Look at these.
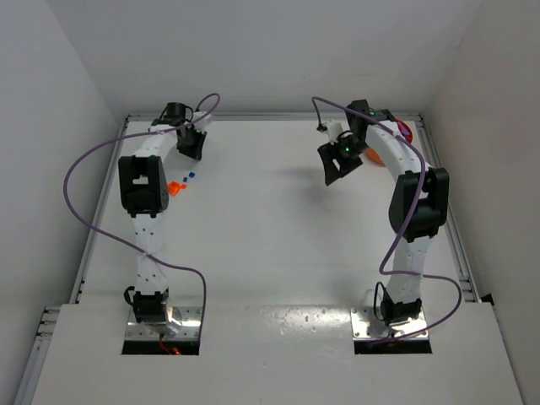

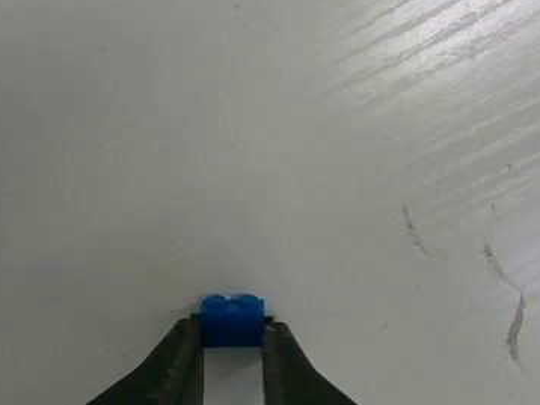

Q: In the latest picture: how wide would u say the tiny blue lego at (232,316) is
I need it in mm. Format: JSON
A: {"answer_mm": 16}
